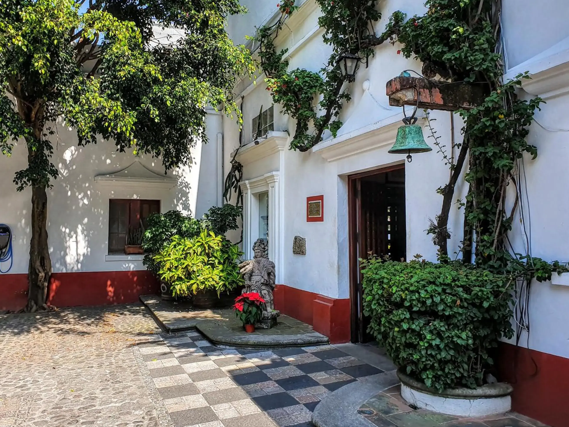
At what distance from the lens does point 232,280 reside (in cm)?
861

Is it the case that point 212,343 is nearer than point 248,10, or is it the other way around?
point 212,343

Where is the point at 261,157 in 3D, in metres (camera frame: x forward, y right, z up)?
(8.98, -0.45, 1.12)

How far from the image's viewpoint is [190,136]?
8.70 metres

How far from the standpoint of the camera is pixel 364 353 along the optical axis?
19.4ft

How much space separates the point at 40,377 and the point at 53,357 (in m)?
0.85

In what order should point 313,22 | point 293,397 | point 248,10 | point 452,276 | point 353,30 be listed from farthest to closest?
1. point 248,10
2. point 313,22
3. point 353,30
4. point 293,397
5. point 452,276

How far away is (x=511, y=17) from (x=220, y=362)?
15.9 ft

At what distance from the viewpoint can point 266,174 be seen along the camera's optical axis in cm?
846

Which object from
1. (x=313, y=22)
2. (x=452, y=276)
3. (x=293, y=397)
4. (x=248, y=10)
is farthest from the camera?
(x=248, y=10)

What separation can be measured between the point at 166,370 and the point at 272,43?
5989 mm

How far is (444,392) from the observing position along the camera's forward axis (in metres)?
3.79

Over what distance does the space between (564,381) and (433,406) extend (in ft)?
3.31

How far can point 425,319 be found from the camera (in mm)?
3707

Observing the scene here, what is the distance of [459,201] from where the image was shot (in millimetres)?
4376

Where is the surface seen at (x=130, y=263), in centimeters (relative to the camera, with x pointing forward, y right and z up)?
(1024, -352, -113)

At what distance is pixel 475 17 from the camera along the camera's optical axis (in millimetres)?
4100

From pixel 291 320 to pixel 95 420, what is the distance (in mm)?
3828

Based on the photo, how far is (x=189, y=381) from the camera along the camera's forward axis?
501cm

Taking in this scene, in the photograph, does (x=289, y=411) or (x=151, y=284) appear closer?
(x=289, y=411)

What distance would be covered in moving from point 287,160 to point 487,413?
5.18 metres

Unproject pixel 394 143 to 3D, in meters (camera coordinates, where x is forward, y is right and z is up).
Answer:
(4.75, 1.16, 0.74)

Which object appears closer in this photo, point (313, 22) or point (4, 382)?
point (4, 382)
